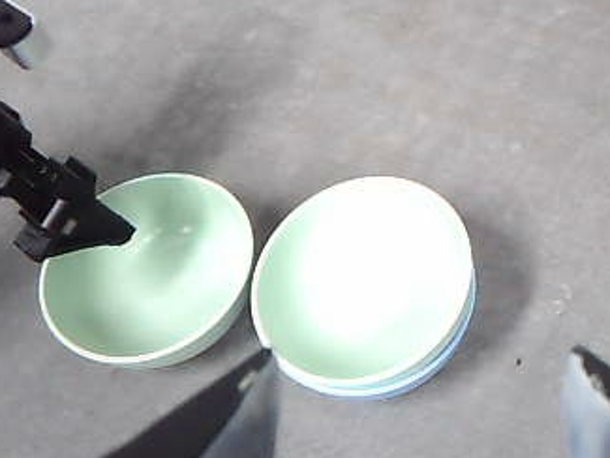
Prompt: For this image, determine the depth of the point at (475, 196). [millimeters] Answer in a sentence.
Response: The point at (475, 196) is at a depth of 584 mm.

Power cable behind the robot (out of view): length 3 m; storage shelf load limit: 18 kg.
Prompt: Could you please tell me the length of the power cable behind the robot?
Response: It is 3 m.

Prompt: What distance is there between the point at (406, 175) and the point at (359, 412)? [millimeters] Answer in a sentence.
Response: distance from the point at (406, 175) to the point at (359, 412) is roughly 177 mm

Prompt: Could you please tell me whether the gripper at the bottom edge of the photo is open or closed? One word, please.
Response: Open

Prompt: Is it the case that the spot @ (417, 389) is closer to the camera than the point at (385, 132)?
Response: Yep.

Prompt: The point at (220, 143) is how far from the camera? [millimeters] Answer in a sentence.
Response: From the lens, the point at (220, 143) is about 659 mm away.

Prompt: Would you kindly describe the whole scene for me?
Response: Two light green bowls sit side by side on a grey surface, and the one on the right is stacked on something blue. A black robotic gripper reaches over the left bowl from the side. The tips of another gripper's fingers are visible along the bottom of the photo.

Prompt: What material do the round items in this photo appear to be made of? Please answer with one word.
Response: Plastic

